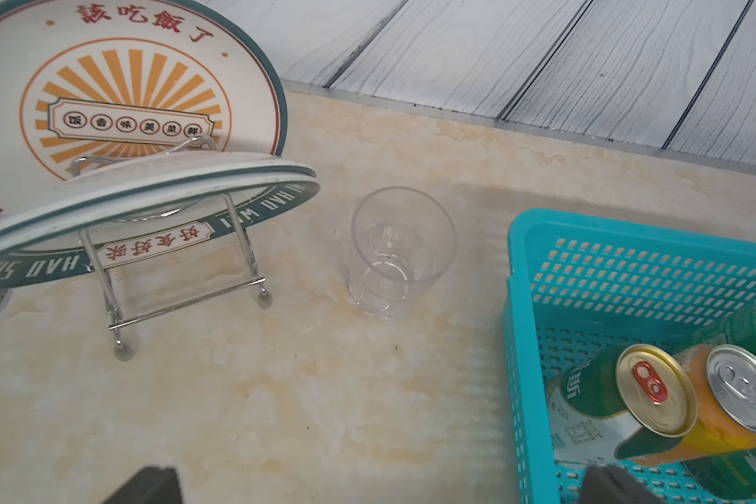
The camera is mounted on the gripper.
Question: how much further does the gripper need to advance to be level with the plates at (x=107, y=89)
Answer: around 8.3 inches

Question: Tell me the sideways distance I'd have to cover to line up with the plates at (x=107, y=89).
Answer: 6.2 inches to the left

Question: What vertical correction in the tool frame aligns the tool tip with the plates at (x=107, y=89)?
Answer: 1.5 inches up

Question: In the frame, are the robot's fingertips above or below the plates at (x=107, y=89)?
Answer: below

